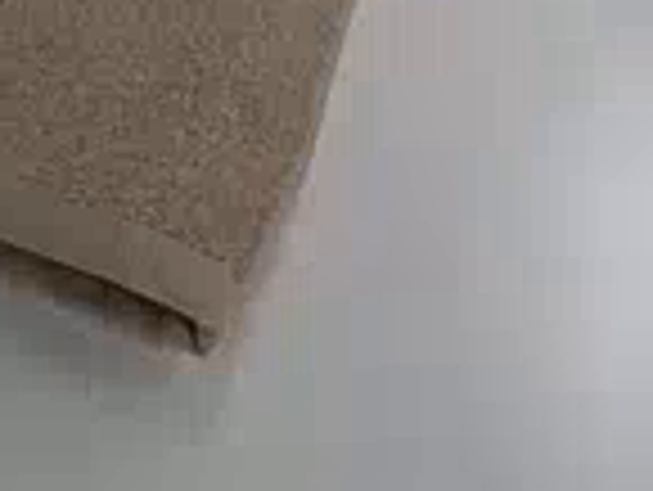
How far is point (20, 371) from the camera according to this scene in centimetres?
22.1

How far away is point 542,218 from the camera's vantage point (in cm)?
30.5

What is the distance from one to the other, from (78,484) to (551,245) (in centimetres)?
15.5

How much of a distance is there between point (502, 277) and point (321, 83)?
2.90 inches

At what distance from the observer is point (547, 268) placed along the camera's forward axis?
0.30 metres

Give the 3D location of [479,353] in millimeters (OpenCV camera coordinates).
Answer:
(38, 28, 277)

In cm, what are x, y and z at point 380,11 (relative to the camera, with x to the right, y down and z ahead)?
(1.6, -7.4, 31.0)

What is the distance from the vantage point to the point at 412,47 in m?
0.31

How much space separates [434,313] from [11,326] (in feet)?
0.37

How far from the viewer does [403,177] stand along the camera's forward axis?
0.949ft

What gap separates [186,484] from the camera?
0.752ft

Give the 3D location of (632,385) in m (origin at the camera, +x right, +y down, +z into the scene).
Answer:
(0.081, 0.037, 0.295)

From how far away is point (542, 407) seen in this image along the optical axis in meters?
0.28

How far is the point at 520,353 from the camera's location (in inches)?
11.13

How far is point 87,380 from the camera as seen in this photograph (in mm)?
227
